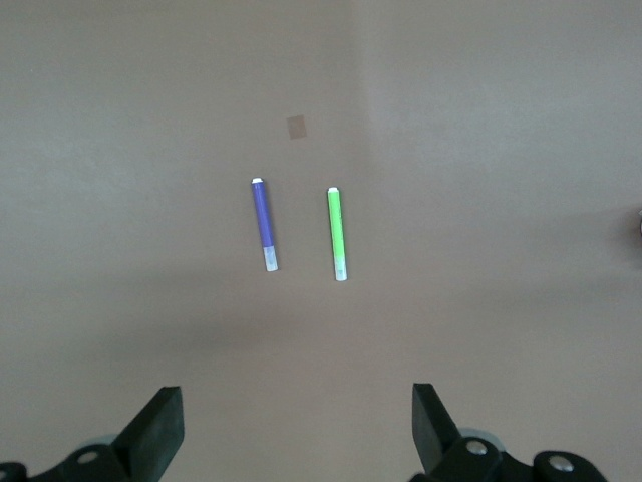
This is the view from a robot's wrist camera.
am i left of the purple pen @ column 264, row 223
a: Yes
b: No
b
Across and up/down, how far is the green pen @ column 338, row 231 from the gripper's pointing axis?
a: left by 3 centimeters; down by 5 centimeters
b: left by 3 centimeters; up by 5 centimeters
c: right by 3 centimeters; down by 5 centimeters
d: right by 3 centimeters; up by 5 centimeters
d
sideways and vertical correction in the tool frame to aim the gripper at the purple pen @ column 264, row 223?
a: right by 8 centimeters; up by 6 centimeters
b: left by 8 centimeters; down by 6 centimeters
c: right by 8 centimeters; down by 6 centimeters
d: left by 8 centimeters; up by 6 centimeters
d
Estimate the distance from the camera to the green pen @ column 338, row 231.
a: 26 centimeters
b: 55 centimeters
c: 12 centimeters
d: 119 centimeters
b
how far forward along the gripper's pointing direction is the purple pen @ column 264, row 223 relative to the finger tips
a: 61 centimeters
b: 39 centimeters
b
